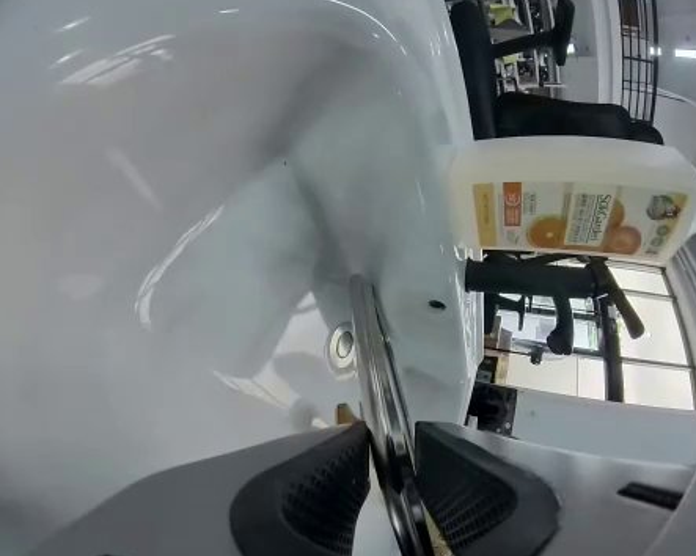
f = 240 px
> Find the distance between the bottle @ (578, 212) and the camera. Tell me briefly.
13.0cm, roughly.
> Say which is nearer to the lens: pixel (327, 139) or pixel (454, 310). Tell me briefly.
Pixel (327, 139) sits closer.
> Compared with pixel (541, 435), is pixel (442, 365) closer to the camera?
Yes.
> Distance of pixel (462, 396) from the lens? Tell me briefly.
36.6cm from the camera.
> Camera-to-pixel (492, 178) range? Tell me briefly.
I'd say 15.4cm.
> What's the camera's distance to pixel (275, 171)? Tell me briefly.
The depth is 16.2cm.
